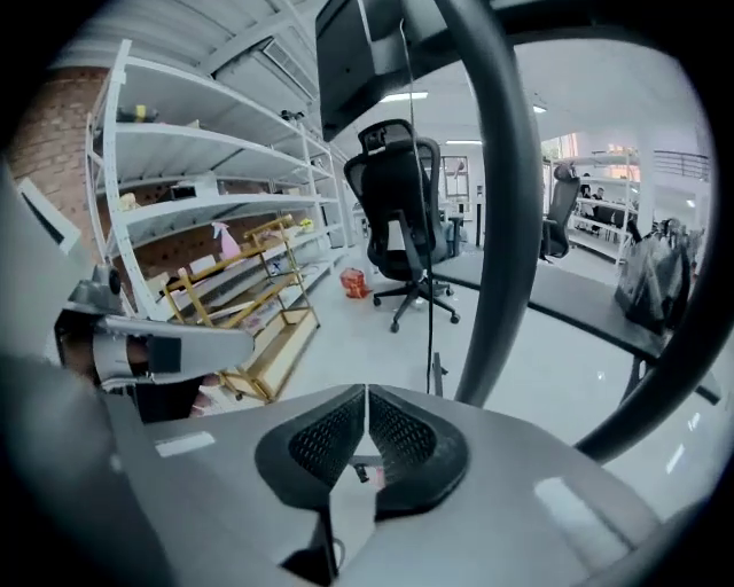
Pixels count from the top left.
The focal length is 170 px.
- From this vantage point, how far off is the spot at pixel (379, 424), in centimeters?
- Close to 9 centimeters.
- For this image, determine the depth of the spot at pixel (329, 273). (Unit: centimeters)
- About 226 centimeters.
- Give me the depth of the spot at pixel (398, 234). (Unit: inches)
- The camera is 33 inches from the spot at pixel (398, 234).
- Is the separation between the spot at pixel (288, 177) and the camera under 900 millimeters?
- No
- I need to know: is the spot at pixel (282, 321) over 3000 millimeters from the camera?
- No
